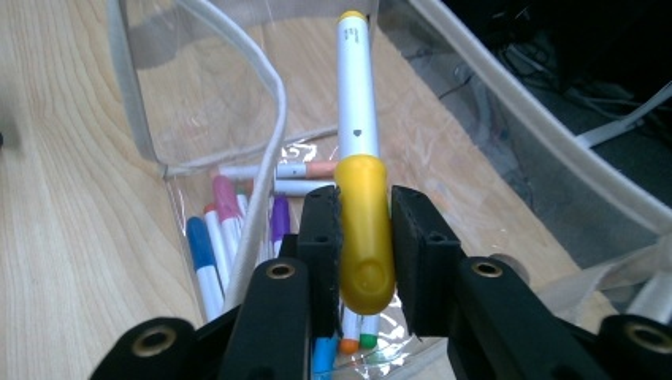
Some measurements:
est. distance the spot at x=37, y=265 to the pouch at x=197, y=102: 0.200 metres
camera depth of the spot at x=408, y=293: 0.084 metres
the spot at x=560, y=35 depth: 1.658 metres
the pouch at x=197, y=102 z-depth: 0.363 metres
